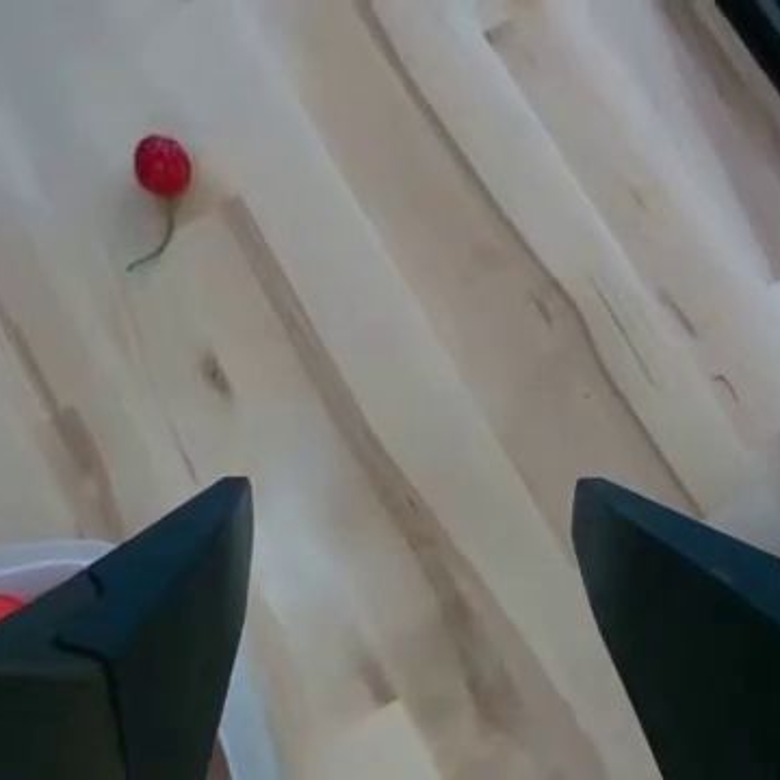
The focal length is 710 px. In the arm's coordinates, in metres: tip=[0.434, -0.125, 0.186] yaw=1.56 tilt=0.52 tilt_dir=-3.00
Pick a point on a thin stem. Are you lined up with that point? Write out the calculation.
Thin stem: at (167, 202)
Going straight down, the gripper lands at: (431, 501)
Gap right in the picture ≈ -0.118 m
Gap up in the picture ≈ 0.135 m
Picture right, in the arm's axes = (cos(yaw), sin(yaw)) = (cos(1.56), sin(1.56)) = (0.011, 1.000)
Picture up, in the arm's axes = (-sin(yaw), cos(yaw)) = (-1.000, 0.011)
Move = gap right × picture right + gap up × picture up = -0.118 × (0.011, 1.000) + 0.135 × (-1.000, 0.011) = (-0.136, -0.117) m
Goal = tip + move = (0.434, -0.125) + (-0.136, -0.117) = (0.298, -0.242) m
Distance to move = √((-0.136)² + (-0.117)²) = 0.179 m
Lined up (within 0.02 m)? 0.179 ≥ 0.02, so no
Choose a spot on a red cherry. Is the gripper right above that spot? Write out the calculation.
Red cherry: at (159, 159)
Going straight down, the gripper lands at: (431, 501)
Gap right in the picture ≈ -0.115 m
Gap up in the picture ≈ 0.145 m
Picture right, in the arm's axes = (cos(yaw), sin(yaw)) = (cos(1.56), sin(1.56)) = (0.011, 1.000)
Picture up, in the arm's axes = (-sin(yaw), cos(yaw)) = (-1.000, 0.011)
Move = gap right × picture right + gap up × picture up = -0.115 × (0.011, 1.000) + 0.145 × (-1.000, 0.011) = (-0.146, -0.113) m
Goal = tip + move = (0.434, -0.125) + (-0.146, -0.113) = (0.288, -0.238) m
Distance to move = √((-0.146)² + (-0.113)²) = 0.185 m
Lined up (within 0.02 m)? 0.185 ≥ 0.02, so no
